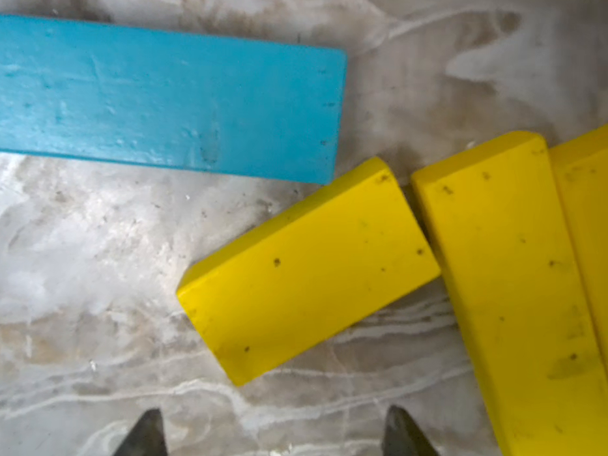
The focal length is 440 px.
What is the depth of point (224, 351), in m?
0.112
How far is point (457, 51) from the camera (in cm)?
11.2
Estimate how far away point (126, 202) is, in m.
0.120
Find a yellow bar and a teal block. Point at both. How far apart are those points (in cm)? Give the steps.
Yellow bar: pixel (487, 195), depth ≈ 10.5 cm
Teal block: pixel (96, 92), depth ≈ 9.9 cm
Gap in the image plane ≈ 9.3 cm
Depth gap = 10.5 - 9.9 = 0.6 cm
Total distance = √(gap in the image plane² + depth gap²) = √(9.3² + 0.6²) = 9.3 cm
